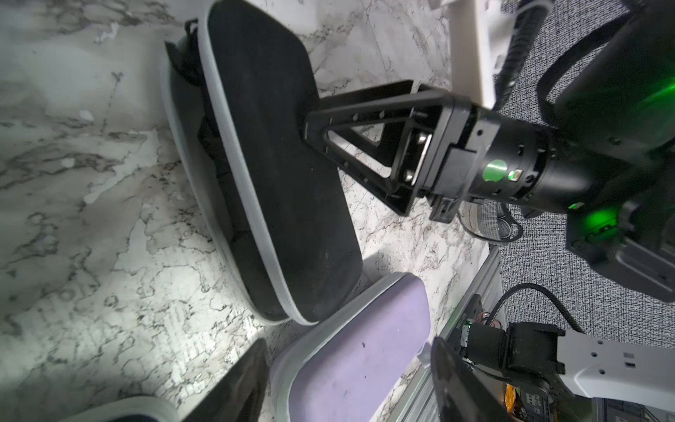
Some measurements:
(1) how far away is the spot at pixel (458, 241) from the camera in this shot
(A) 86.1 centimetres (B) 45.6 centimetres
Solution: B
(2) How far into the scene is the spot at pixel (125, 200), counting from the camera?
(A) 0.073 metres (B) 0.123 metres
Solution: B
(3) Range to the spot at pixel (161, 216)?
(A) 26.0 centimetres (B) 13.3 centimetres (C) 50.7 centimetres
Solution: B
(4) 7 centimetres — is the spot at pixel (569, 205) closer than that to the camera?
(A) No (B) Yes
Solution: A
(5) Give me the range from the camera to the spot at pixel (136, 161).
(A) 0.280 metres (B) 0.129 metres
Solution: B
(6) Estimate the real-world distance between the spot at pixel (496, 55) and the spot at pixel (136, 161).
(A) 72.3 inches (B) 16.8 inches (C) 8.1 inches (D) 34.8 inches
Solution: C
